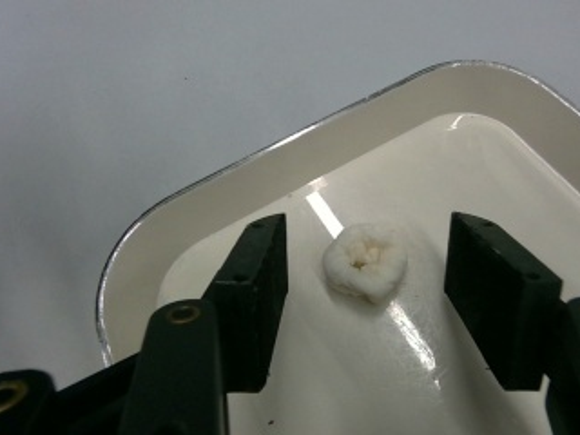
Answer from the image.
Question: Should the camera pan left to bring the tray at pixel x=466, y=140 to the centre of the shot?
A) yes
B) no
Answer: B

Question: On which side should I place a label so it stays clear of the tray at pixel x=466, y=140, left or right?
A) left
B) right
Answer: A

